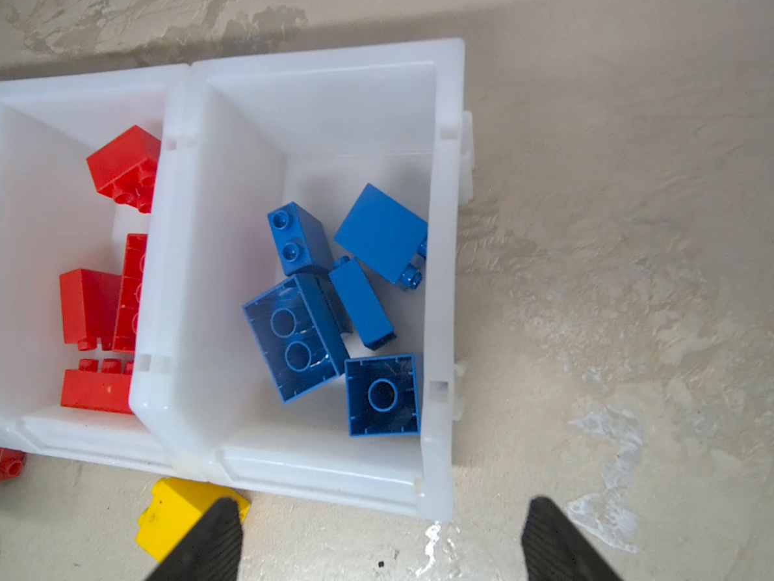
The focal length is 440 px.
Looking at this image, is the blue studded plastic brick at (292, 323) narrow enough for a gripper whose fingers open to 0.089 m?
yes

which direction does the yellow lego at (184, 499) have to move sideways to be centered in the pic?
right

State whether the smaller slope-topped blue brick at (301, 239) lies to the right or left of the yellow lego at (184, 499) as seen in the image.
right

